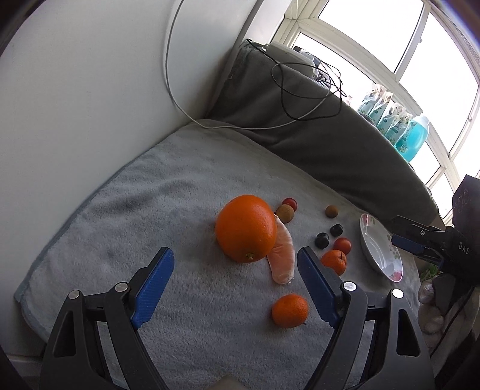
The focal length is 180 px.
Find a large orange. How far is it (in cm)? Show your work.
Pixel: (245, 226)
Edge pixels: (231, 200), (261, 258)
Apparent size = √((261 - 231)² + (258 - 200)²) = 65 px
True size ≈ 6.5 cm
Distance from the camera = focal length · true size / apparent size = 180 · 6.5 / 65 = 18.0 cm
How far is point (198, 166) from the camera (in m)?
0.272
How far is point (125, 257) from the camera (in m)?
0.142
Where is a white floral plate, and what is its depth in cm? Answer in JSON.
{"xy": [380, 253], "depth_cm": 32.2}
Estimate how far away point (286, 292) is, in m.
0.185
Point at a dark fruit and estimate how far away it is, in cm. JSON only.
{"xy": [322, 240], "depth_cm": 25.5}
